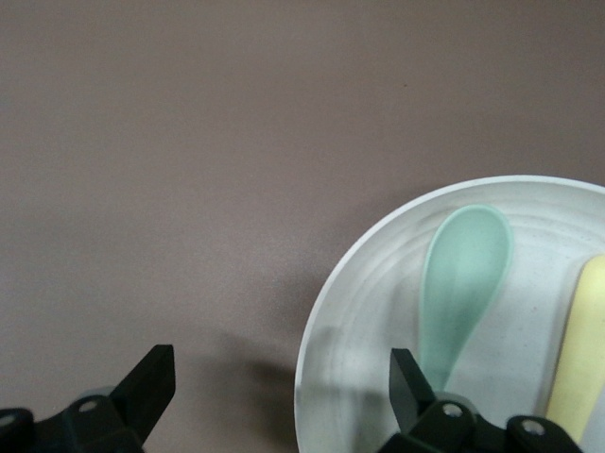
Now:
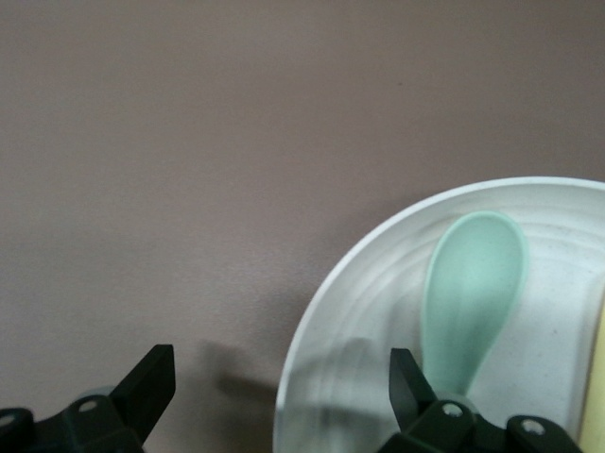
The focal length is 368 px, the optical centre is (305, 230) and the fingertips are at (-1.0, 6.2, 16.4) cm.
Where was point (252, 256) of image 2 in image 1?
[272, 241]
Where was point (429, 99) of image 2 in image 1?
[432, 100]
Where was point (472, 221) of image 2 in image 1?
[465, 213]
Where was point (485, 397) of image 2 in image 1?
[472, 364]
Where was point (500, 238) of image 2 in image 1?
[490, 228]
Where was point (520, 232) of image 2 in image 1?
[507, 223]
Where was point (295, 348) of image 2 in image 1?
[311, 322]
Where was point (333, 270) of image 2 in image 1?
[344, 256]
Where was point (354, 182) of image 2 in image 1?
[362, 176]
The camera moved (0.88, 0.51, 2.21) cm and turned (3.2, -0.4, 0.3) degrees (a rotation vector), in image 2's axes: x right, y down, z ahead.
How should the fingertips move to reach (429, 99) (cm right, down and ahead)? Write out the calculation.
In image 1: (432, 100)
Lens distortion: small
With the camera's turn undone = (432, 100) rotated by (-3.2, 0.4, -0.3) degrees = (432, 122)
Parallax in y = 122 - 99 = 23 px
Pixels from centre = 122 - 230 = -108 px
Depth = (focal length * move down - pixels from centre * move ahead) / parallax = (368 * 0.51 - (-108) * 2.21) / 23 = (187.68 - (-238.68)) / 23 = 426.36 / 23 = 18.5 cm
Right of the camera = (x - centre x) * depth / focal length = (429 - 305) * 18.5 / 368 = 6.2 cm
Down from the camera = (y - centre y) * depth / focal length = (99 - 230) * 18.5 / 368 = -6.6 cm
Offset = (right, down, depth) - fingertips = (6.2, -6.6, 18.5) - (-1.0, 6.2, 16.4) = (7.2, -12.8, 2.1) cm
Between the fingers? no
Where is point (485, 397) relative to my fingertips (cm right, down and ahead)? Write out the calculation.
In image 1: (472, 364)
Lens distortion: small
With the camera's turn undone = (472, 364) rotated by (-3.2, 0.4, -0.3) degrees = (480, 387)
Parallax in y = 387 - 397 = -10 px
Pixels from centre = 387 - 230 = 157 px
Depth = (focal length * move down - pixels from centre * move ahead) / parallax = (368 * 0.51 - 157 * 2.21) / (-10) = (187.68 - 346.97) / (-10) = -159.29 / (-10) = 15.9 cm
Right of the camera = (x - centre x) * depth / focal length = (485 - 305) * 15.9 / 368 = 7.8 cm
Down from the camera = (y - centre y) * depth / focal length = (397 - 230) * 15.9 / 368 = 7.2 cm
Offset = (right, down, depth) - fingertips = (7.8, 7.2, 15.9) - (-1.0, 6.2, 16.4) = (8.8, 1.0, -0.5) cm
Between the fingers? no
